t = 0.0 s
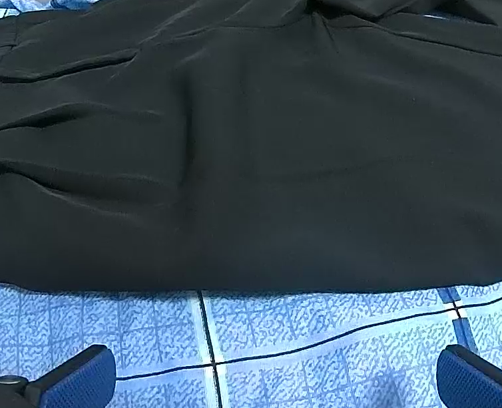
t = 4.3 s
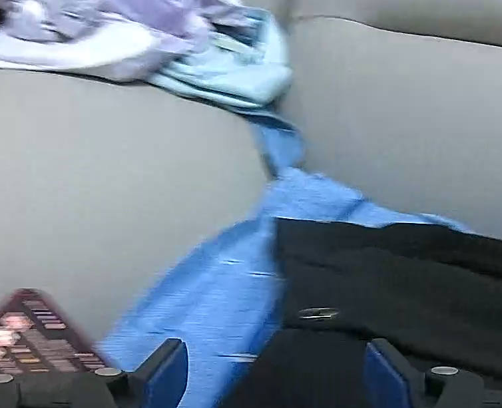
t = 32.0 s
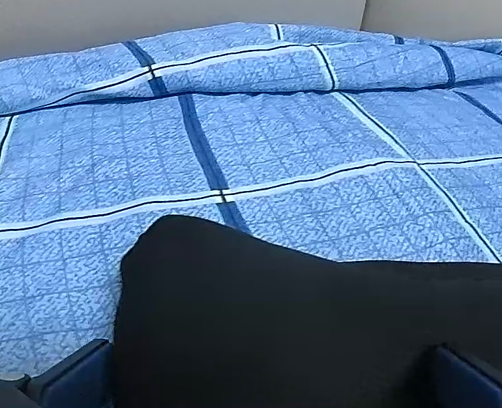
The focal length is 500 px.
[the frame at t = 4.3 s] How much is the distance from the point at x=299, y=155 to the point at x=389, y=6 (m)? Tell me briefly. Straight line: 0.213 meters.
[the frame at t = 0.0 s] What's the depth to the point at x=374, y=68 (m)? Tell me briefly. Around 0.309 meters.
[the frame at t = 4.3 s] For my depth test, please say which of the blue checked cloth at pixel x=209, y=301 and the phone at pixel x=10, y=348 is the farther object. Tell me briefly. The blue checked cloth is more distant.
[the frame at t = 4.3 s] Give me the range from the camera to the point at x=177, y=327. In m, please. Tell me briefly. Somewhere near 0.316 meters.
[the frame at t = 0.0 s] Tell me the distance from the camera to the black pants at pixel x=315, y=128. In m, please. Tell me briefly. I'd estimate 0.269 meters.
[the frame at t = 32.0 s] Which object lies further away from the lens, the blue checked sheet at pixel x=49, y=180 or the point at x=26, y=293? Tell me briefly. I'd go with the blue checked sheet at pixel x=49, y=180.
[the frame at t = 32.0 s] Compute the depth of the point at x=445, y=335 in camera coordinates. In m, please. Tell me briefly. Looks like 0.144 meters.
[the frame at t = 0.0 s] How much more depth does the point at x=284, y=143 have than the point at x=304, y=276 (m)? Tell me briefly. The point at x=284, y=143 is farther by 0.045 meters.
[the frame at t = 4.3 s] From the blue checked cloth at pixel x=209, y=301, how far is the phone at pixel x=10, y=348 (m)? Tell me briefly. Approximately 0.157 meters.
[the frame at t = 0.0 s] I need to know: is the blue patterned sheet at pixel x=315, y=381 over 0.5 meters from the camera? no
